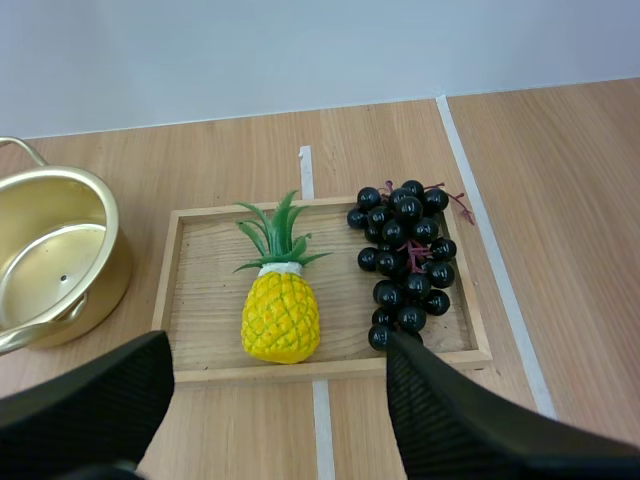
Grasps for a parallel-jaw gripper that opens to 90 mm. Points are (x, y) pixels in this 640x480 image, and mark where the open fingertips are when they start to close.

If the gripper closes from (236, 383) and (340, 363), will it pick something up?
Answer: No

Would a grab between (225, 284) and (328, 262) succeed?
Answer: Yes

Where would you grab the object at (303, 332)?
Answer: [[234, 317], [330, 301]]

